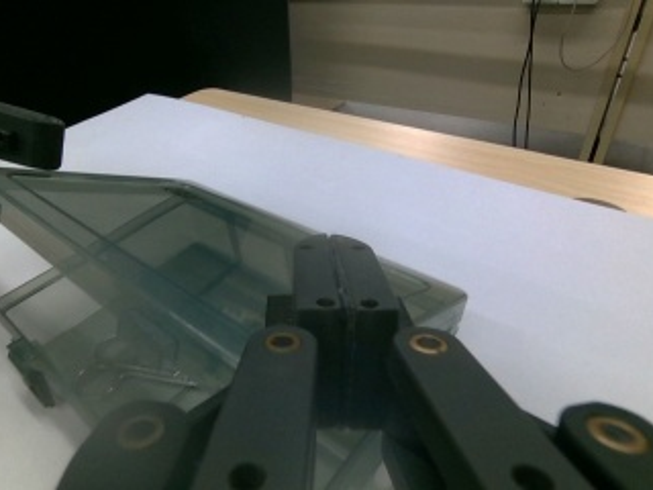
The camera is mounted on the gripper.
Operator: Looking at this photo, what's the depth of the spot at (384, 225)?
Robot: Approx. 0.319m
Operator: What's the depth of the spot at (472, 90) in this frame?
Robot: Approx. 1.407m
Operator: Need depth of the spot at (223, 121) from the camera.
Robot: Approx. 0.492m
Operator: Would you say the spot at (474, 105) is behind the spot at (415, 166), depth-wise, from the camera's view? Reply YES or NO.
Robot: YES
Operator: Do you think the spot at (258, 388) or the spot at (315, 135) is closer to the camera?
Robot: The spot at (258, 388)
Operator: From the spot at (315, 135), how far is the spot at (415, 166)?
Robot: Approx. 0.113m
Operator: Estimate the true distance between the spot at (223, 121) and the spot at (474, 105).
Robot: Approx. 1.144m
